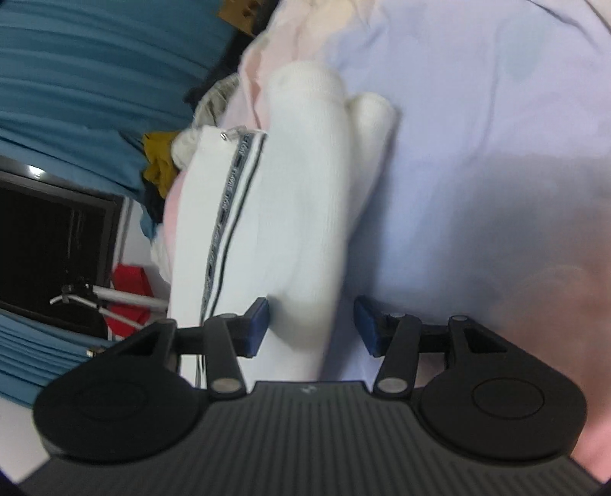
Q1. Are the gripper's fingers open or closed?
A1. The gripper is open, with a gap between its two fingers.

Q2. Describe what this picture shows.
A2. A black two-fingered gripper points toward a white cloth with a dark patterned stripe, lying on pale pastel bedding, with blue fabric, a dark screen-like panel and other items in the background.

Q3. From the camera's point of view, how much farther is pixel (180,27) than the spot seen at (477,133)? I need it in centimetres. A rough figure will do.
A3. 95 centimeters

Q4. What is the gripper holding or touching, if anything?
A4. Nothing that can be clearly seen

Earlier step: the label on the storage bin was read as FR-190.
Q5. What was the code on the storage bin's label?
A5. FR-190

Q6. What distance separates pixel (112,78) from the camera? I need it in centimetres. A rough figure will do.
A6. 98 centimeters

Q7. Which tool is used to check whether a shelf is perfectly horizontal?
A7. A spirit level

